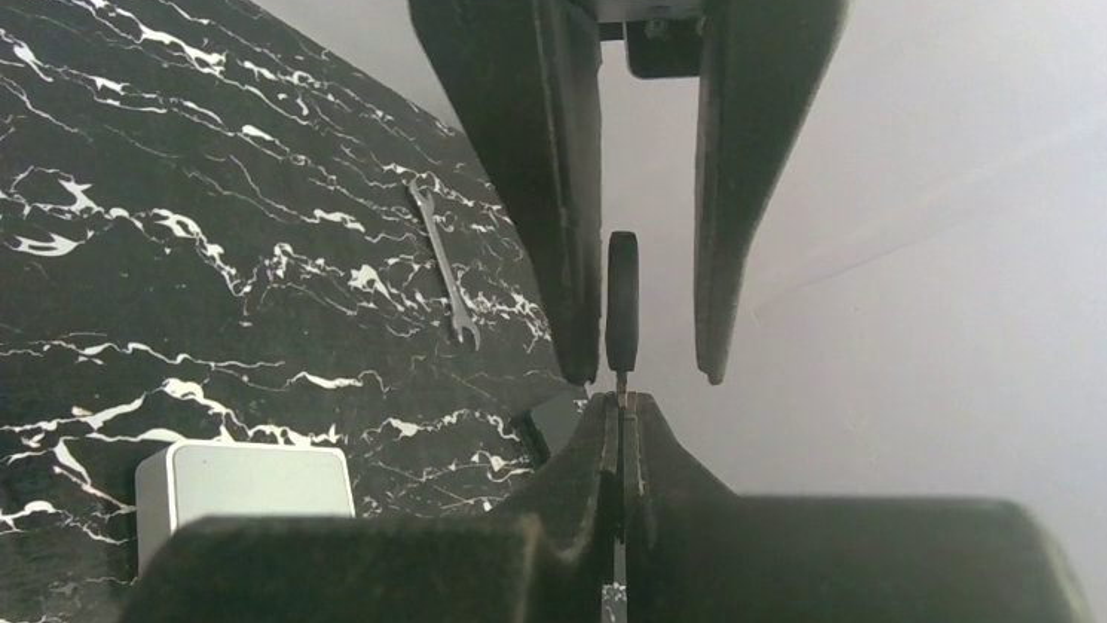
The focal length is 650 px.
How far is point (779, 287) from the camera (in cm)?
74.9
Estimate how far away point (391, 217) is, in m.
0.58
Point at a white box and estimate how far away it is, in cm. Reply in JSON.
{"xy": [245, 485], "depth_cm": 31.3}
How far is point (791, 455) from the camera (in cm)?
72.8
